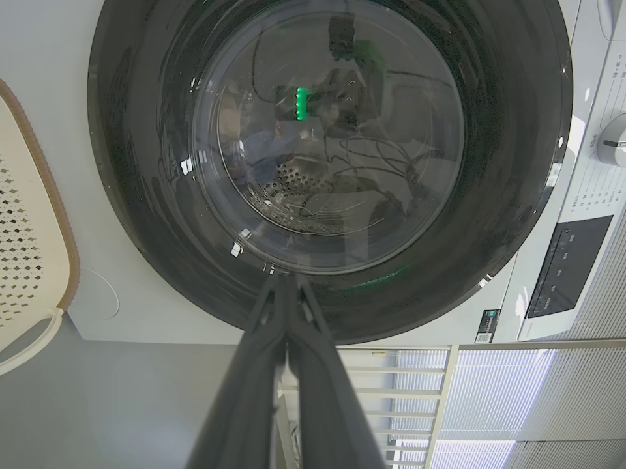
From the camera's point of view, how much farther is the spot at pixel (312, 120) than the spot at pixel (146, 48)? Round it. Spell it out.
Seven centimetres.
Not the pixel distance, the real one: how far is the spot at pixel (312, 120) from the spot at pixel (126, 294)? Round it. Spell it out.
Thirty-seven centimetres.
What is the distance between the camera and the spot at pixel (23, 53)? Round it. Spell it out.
Thirty centimetres.
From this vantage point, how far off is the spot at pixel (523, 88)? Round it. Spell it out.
Twenty-eight centimetres.
